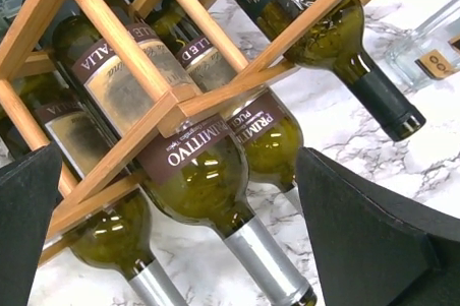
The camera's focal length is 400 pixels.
1. After a forward step of 0.076 m, would the gripper's fingertips sit short of the wine bottle seen at 112,240?
no
2. Along the horizontal axis, does the gripper sit right of the wine bottle seen at 112,240?
yes
